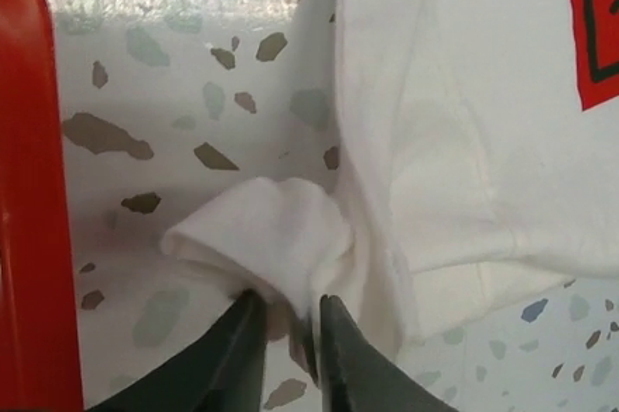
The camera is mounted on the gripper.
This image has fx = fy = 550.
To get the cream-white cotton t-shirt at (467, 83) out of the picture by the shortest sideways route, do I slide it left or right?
right

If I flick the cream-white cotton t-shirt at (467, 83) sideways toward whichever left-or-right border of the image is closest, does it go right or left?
right

